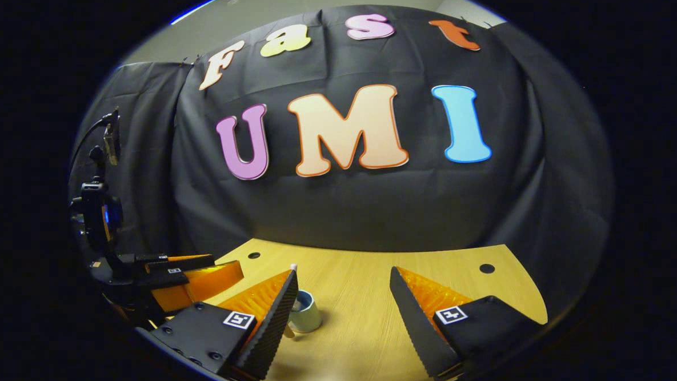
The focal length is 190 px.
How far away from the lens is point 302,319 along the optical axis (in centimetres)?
27.2

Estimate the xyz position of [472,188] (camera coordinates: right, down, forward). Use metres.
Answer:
(0.431, -0.010, 0.479)

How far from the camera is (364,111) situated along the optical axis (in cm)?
52.5

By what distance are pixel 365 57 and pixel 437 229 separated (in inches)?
28.80

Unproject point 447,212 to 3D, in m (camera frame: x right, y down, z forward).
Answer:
(0.355, 0.080, 0.519)

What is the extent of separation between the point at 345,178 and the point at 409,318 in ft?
1.723

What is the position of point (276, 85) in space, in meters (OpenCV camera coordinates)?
(-0.232, -0.443, 0.547)

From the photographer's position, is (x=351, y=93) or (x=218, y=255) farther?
(x=218, y=255)

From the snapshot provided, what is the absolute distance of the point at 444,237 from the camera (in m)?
0.538

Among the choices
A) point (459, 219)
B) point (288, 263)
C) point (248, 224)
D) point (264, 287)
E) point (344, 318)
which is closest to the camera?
point (264, 287)

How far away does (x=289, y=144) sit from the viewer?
60.3 centimetres

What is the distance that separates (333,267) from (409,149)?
1.613 ft

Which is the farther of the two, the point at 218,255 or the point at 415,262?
the point at 218,255

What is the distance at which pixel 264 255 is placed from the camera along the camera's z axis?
656mm

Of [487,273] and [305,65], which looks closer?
[487,273]

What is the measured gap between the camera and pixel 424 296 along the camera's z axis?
89 mm

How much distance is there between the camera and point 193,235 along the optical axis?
32.08 inches

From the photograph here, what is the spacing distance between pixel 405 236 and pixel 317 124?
0.515 m

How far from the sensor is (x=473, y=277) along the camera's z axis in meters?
0.361

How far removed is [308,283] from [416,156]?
549 mm

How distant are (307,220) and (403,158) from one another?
1.354ft

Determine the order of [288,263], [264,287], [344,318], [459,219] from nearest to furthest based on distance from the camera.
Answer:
[264,287] → [344,318] → [459,219] → [288,263]

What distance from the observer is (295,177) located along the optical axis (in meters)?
0.629
